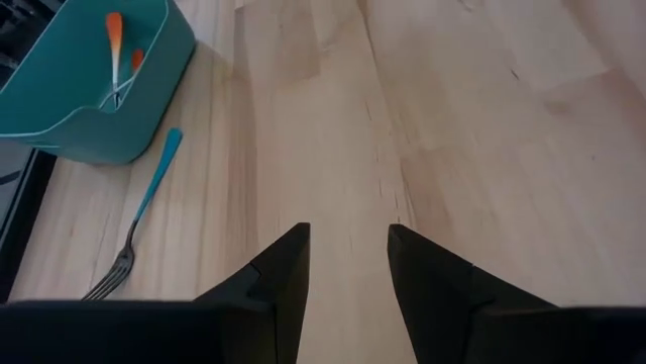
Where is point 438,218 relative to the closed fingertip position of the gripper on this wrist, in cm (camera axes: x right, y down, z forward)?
(5.8, 0.1, 8.8)

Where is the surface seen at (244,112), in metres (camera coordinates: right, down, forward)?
(-0.074, -0.066, 0.298)

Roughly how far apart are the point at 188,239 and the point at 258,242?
6.7cm

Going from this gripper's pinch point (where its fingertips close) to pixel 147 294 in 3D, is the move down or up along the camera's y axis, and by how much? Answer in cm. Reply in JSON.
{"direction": "down", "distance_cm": 6.6}

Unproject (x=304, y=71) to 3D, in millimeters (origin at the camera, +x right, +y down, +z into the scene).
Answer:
(-19, -102, 293)

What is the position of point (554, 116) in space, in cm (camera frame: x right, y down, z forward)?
(14.0, -4.2, 19.7)

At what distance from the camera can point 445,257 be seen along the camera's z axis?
80 mm

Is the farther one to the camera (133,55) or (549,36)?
(133,55)

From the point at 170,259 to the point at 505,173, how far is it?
0.249 m

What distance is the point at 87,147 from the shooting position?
28.4cm

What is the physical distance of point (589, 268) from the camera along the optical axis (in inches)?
6.32

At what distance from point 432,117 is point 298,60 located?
0.468ft

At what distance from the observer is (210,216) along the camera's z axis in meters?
0.262

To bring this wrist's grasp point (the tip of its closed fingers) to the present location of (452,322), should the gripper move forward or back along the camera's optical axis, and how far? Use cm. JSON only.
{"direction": "back", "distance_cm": 4.4}

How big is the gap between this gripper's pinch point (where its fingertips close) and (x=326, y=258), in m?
0.107

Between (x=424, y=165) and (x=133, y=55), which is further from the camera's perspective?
(x=133, y=55)

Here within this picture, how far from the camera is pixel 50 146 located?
0.283 metres

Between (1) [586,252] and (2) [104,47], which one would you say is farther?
(2) [104,47]

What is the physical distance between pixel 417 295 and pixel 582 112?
0.184 m

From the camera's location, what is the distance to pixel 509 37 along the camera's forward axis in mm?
231

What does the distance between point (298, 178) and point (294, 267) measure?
17.5 cm

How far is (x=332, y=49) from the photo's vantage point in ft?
0.958

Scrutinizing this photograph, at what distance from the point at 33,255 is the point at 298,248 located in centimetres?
37.6

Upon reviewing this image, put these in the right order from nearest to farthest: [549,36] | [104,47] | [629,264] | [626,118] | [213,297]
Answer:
[213,297], [629,264], [626,118], [549,36], [104,47]

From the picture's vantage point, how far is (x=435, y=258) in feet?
0.259

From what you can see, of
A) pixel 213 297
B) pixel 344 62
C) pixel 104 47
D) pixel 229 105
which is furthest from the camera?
pixel 104 47

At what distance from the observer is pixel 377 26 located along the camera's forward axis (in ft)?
0.930
